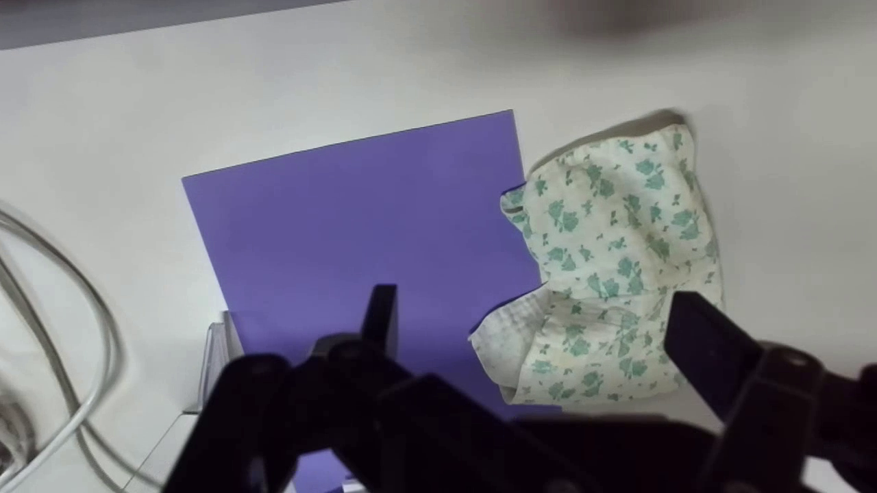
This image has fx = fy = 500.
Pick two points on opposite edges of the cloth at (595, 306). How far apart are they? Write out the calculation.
Physical size ≈ 20.8 cm
Endpoints: (560, 149), (617, 400)
Size in the image = √((617 − 560)² + (400 − 149)²) = 257 px
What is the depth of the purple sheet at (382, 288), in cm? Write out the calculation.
Physical size ≈ 25.2 cm
Endpoints: (234, 317), (531, 259)
Size in the image = √((531 − 234)² + (317 − 259)²) = 303 px
Depth = focal length × physical size / size in the image = 500 × 25.2 / 303 = 41.6 cm
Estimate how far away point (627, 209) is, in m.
0.361
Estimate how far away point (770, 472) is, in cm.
7.3
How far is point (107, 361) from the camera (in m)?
0.428
